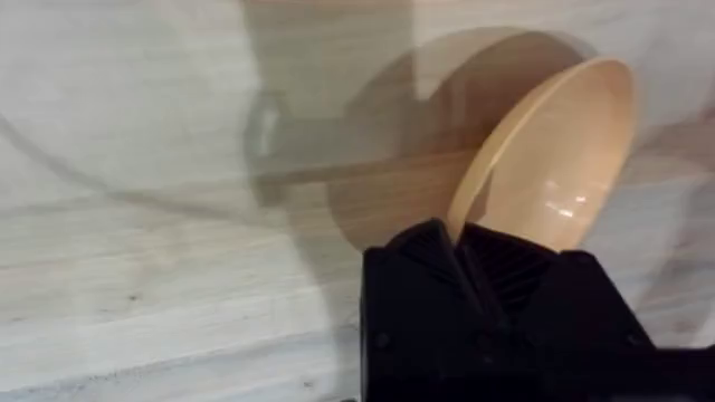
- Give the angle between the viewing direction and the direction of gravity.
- Around 33°.
